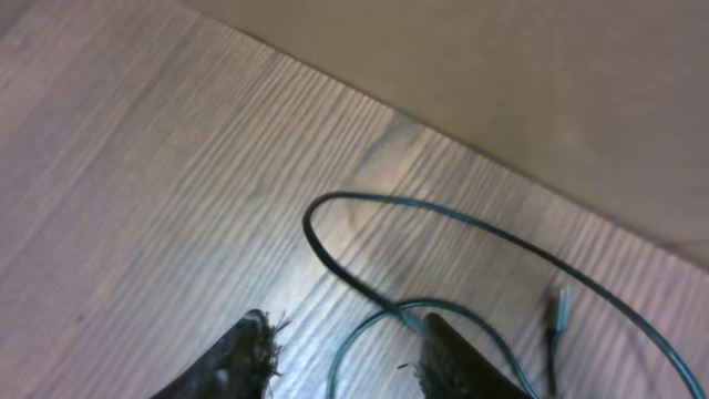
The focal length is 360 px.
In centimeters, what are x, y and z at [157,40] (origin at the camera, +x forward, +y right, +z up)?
(33.8, -18.4, 14.9)

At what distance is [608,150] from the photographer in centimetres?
20.3

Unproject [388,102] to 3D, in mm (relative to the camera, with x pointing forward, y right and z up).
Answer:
(298, 30, 79)

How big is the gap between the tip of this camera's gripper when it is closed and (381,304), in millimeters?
175

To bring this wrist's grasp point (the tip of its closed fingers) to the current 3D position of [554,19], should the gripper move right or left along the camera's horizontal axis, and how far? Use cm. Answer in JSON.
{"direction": "right", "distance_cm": 8.6}

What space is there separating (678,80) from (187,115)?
32.6 centimetres

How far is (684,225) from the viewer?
0.225 m

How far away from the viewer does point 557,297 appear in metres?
0.255

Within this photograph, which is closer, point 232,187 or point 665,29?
point 665,29

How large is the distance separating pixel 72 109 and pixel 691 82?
43.5 centimetres

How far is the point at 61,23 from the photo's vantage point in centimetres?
35.3

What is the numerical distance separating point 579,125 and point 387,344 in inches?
7.32

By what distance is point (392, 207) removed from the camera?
0.280 meters

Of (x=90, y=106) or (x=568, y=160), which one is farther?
(x=90, y=106)

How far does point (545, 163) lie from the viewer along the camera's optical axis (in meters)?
0.250

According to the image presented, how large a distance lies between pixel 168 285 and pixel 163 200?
0.070m

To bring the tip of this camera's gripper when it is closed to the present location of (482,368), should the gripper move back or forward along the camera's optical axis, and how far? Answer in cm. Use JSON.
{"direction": "back", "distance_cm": 3.1}

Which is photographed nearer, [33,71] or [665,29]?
[665,29]

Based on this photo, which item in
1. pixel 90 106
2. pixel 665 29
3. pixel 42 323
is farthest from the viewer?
pixel 90 106

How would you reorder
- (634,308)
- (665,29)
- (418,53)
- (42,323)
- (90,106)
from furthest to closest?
(90,106) → (42,323) → (634,308) → (418,53) → (665,29)

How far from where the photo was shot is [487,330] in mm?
253

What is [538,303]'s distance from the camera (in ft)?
0.839

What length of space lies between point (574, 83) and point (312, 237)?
0.638 feet

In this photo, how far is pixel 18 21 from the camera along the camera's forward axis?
1.168 ft

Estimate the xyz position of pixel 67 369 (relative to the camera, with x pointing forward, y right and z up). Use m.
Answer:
(0.270, -0.216, -0.130)

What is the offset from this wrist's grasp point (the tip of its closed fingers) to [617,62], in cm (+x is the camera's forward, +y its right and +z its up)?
(5.8, 11.4, 9.3)

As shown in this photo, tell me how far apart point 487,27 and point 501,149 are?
11.2cm
